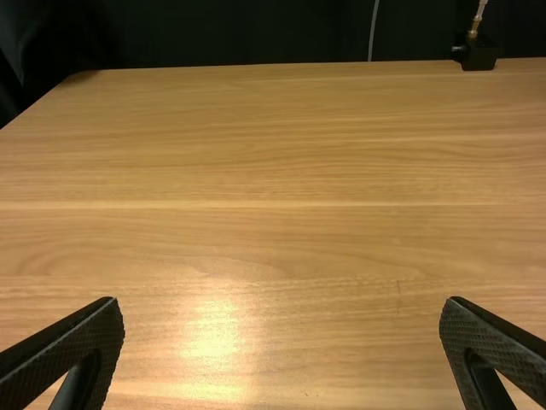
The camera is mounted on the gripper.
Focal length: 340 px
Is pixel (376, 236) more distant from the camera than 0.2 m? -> yes
